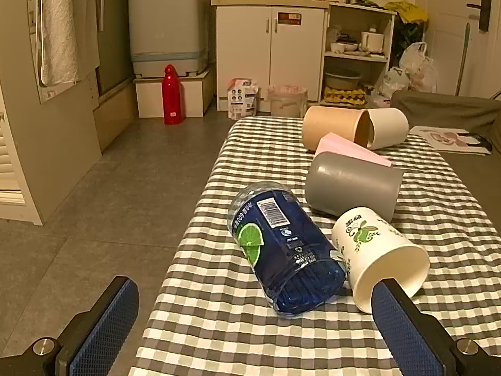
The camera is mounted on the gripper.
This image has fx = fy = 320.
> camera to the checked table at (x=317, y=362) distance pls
Around 21.1 cm
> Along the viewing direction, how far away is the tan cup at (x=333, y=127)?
Around 44.3 cm
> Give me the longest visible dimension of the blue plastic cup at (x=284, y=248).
Around 12.1 cm
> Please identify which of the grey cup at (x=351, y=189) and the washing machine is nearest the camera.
The grey cup
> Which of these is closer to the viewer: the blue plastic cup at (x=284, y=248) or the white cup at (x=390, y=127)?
The blue plastic cup
